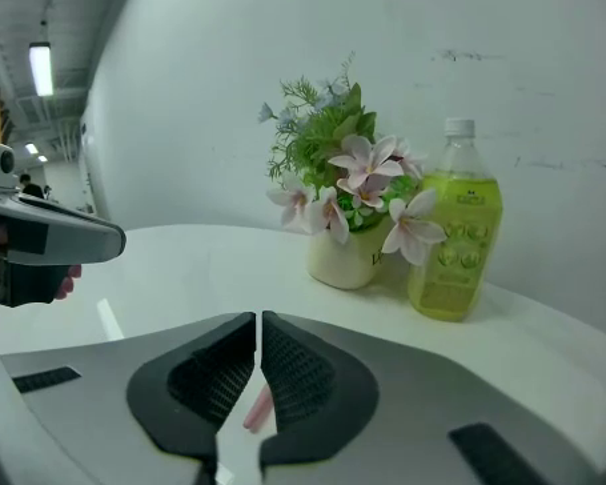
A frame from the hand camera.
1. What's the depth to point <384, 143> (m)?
0.19 metres, roughly.
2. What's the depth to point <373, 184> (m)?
0.19 metres, roughly.
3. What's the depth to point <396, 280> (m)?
0.29 metres, roughly.
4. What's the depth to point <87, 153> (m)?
1.80 metres, roughly.
